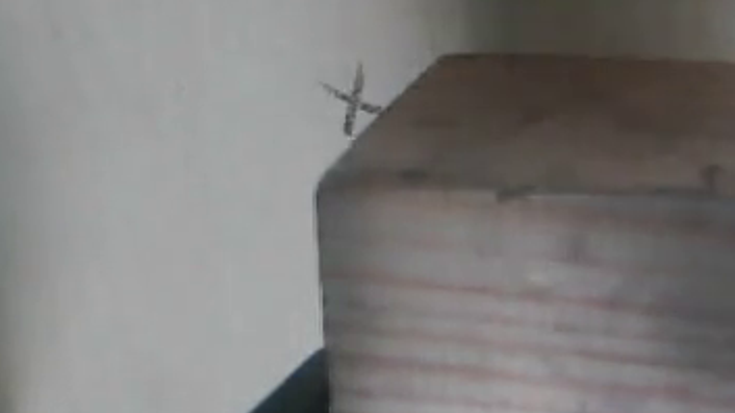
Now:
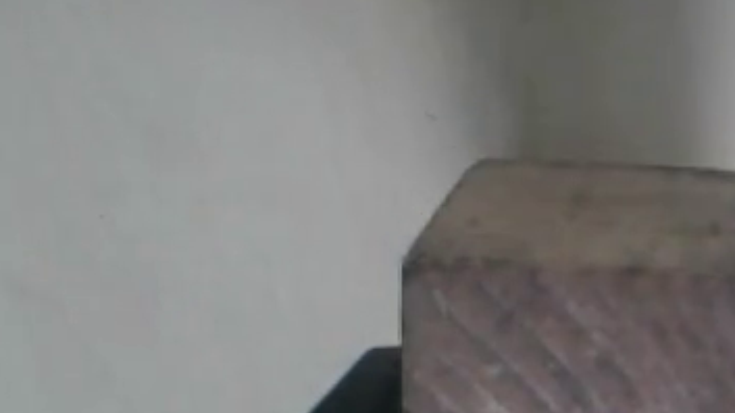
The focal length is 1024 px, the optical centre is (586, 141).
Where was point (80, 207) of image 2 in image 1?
out of view
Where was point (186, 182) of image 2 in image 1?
out of view
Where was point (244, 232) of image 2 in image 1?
out of view
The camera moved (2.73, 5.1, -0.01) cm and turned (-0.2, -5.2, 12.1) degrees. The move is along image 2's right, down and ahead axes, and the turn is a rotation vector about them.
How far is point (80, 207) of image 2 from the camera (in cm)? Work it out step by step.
In image 1: out of view, so can't triangulate
Depth by eye ≈ 16.7 cm
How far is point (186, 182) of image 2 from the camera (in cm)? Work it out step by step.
In image 1: out of view, so can't triangulate
Depth by eye ≈ 16.5 cm
